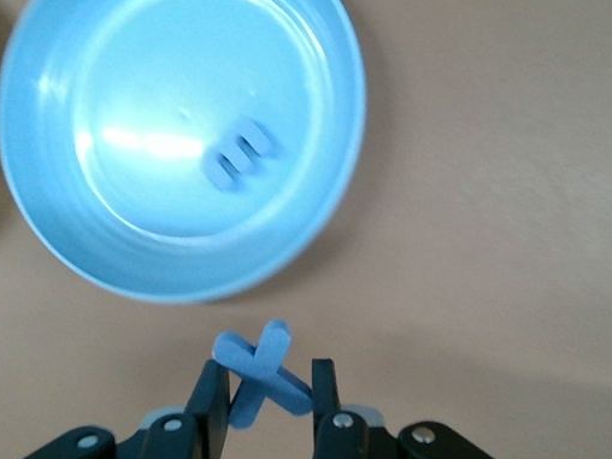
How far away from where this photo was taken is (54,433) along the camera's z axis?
0.884 ft

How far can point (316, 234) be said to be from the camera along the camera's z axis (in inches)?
9.55

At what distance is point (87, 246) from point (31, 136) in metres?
0.069

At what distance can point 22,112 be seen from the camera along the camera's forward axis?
0.822ft

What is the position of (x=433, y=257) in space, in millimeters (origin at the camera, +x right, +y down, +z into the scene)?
(63, 14, 234)

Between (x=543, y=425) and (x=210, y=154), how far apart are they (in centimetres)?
21.4

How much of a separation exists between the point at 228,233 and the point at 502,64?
6.38 inches

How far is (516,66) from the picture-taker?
22.7 centimetres

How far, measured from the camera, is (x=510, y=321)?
0.229m

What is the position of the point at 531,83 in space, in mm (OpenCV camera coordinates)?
(111, -71, 226)

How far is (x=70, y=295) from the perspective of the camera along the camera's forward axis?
10.55 inches

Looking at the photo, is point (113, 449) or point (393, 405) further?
point (393, 405)

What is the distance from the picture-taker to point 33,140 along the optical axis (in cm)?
25.1

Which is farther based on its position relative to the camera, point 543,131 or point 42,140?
point 42,140

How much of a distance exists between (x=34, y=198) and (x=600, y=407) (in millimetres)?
302

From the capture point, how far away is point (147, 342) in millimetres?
259

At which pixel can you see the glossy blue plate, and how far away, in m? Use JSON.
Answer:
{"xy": [56, 247], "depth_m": 0.236}

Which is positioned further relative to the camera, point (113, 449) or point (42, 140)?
point (42, 140)
